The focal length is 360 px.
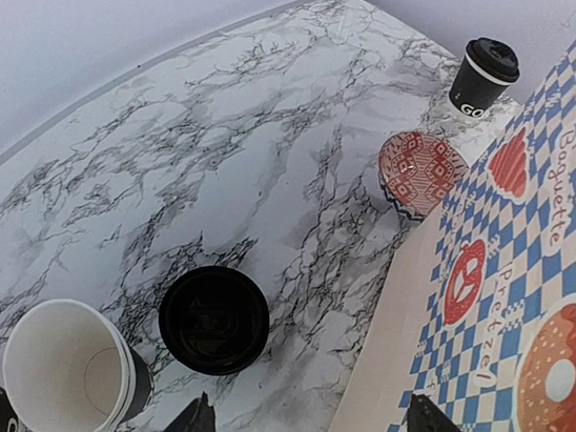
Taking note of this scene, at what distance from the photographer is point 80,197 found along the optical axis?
36.3 cm

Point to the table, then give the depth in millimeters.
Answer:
[227, 130], 430 millimeters

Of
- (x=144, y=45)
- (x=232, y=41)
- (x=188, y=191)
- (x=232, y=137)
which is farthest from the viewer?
(x=232, y=41)

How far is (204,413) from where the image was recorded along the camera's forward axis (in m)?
0.085

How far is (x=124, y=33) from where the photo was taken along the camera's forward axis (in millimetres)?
434

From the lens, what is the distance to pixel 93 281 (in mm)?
318

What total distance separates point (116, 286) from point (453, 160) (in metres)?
0.395

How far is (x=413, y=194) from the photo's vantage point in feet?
1.325

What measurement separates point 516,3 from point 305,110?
1.620ft

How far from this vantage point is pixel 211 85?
1.539ft

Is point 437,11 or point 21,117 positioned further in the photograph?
point 437,11

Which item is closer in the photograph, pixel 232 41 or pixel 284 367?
pixel 284 367

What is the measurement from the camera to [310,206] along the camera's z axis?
387mm

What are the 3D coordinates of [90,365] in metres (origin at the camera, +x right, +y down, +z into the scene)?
(-0.174, 0.128, 0.259)

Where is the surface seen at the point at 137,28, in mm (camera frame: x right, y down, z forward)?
(-225, -277, 445)

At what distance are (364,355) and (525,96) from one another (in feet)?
2.125

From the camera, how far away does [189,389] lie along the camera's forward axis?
281 millimetres

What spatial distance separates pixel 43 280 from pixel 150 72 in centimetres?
32.8
